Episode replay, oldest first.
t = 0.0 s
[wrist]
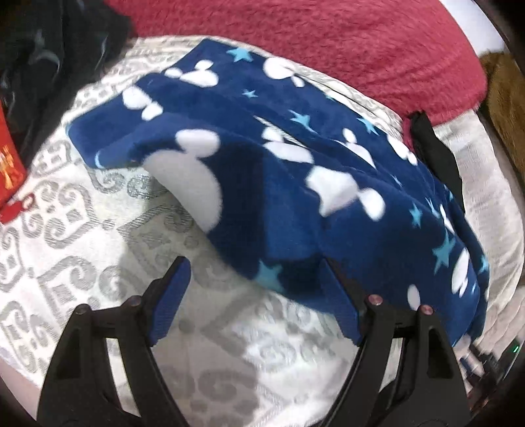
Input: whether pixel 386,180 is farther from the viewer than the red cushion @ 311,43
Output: No.
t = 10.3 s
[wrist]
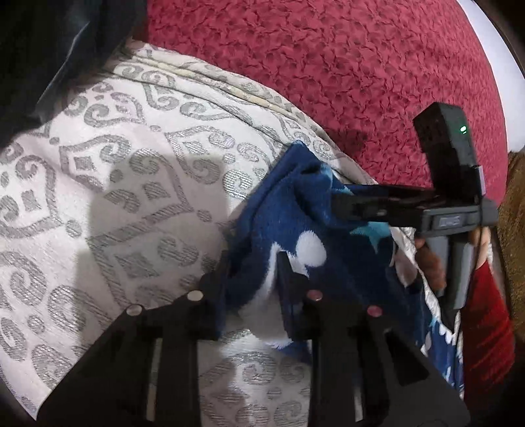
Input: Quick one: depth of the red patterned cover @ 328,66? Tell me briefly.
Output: That's 0.198 m.
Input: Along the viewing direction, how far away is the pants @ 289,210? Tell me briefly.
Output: That's 0.156 m.
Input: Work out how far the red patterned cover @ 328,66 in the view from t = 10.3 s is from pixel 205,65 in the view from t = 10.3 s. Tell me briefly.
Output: ~0.154 m
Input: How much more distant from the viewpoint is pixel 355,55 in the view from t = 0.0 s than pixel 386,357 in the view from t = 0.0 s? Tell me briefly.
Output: Pixel 355,55 in the view from t = 0.0 s sits 0.275 m further back.
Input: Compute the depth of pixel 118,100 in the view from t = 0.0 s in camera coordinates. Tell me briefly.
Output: I'd estimate 0.179 m.
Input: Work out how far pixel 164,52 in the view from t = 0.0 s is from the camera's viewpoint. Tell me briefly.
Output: The depth is 0.279 m.
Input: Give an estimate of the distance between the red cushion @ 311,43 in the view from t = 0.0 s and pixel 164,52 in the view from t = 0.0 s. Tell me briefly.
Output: I'd say 0.309 m.
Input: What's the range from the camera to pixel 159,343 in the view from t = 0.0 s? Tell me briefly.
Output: That's 0.099 m.
